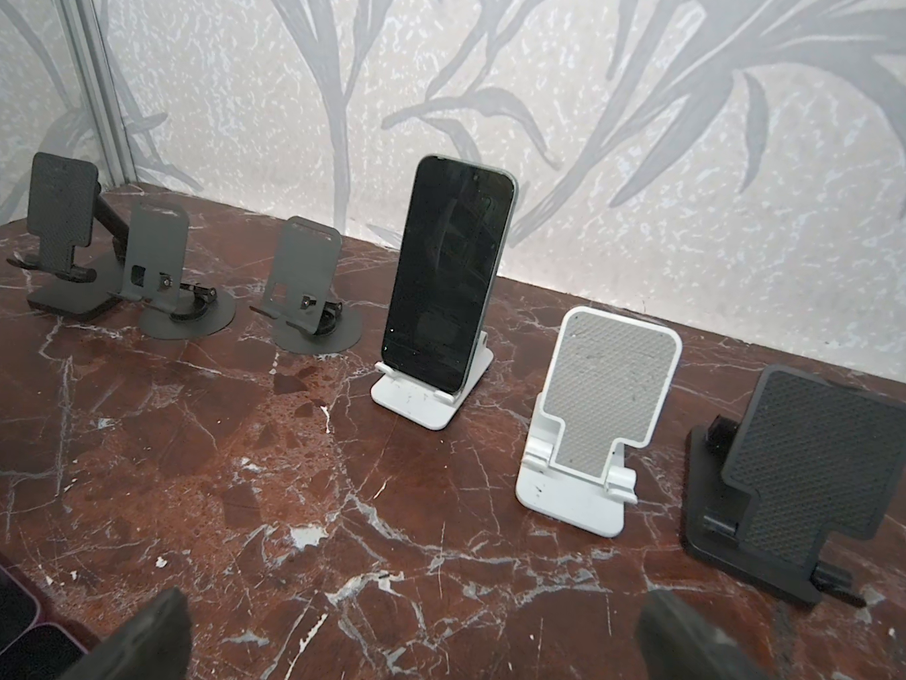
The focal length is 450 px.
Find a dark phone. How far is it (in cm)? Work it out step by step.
Pixel: (447, 279)
Edges: (398, 264), (490, 286)
Size in the image = √((490 - 398)² + (286 - 264)²) = 95 px
True size ≈ 6.8 cm
Depth = focal length × true size / size in the image = 450 × 6.8 / 95 = 32.2 cm
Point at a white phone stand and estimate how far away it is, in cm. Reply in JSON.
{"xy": [426, 402], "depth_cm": 34.8}
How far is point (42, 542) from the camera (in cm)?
25.2
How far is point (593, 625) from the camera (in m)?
0.24
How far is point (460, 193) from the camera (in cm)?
29.6
